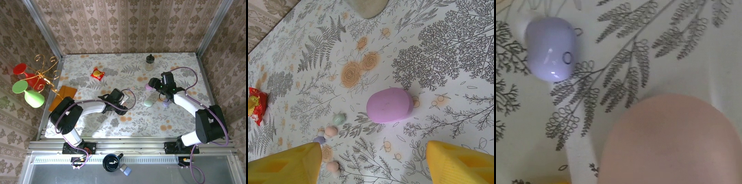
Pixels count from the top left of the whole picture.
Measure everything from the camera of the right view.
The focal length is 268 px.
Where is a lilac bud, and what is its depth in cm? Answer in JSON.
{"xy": [551, 50], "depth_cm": 8.4}
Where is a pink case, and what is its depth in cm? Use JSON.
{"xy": [668, 178], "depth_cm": 7.0}
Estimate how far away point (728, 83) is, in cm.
9.7
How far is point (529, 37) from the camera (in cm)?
8.6
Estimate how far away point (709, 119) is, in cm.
7.2
